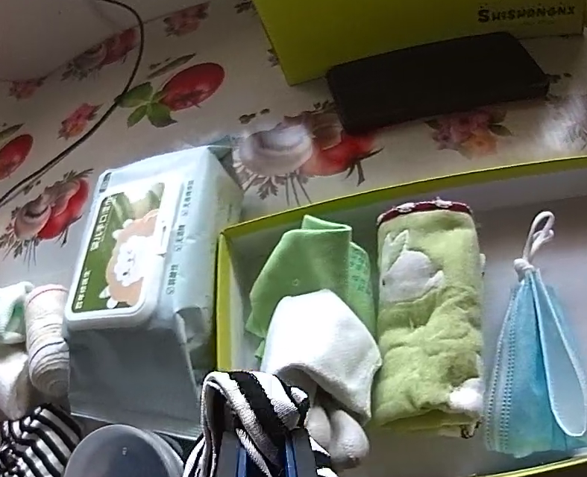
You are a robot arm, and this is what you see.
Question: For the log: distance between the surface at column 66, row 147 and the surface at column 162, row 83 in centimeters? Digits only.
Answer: 12.0

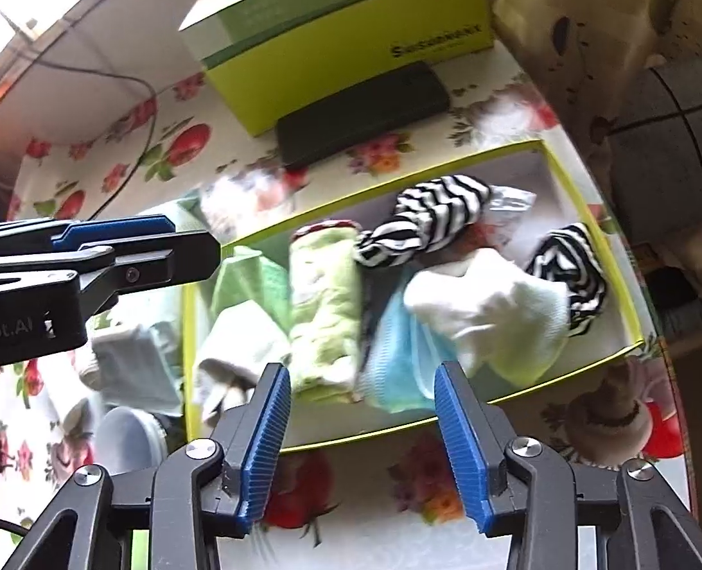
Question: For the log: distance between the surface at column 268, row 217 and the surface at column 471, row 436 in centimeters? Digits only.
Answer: 28.4

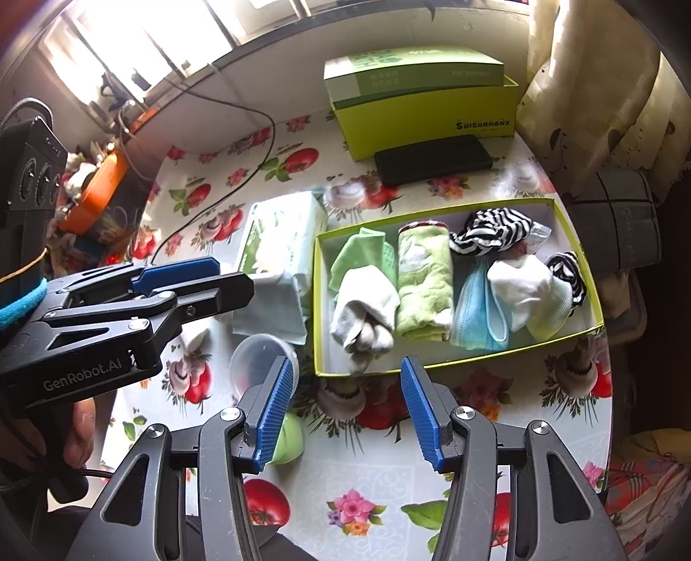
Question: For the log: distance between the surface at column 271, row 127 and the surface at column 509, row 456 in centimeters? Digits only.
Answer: 63.2

